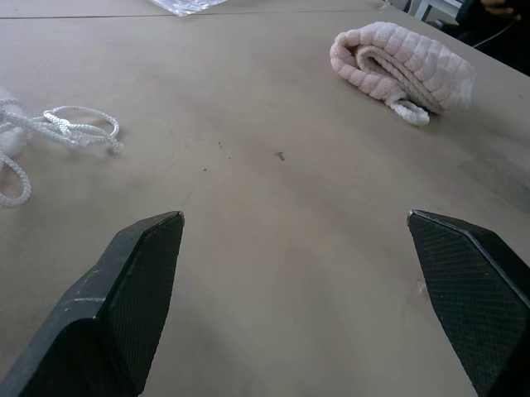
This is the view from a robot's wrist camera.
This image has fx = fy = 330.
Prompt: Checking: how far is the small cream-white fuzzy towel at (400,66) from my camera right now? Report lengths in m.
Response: 0.281 m or so.

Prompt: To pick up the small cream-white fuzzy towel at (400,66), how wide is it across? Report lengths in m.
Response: Somewhere near 0.066 m.

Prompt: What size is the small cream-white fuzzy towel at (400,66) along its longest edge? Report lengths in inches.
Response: Around 4.7 in, longest side.

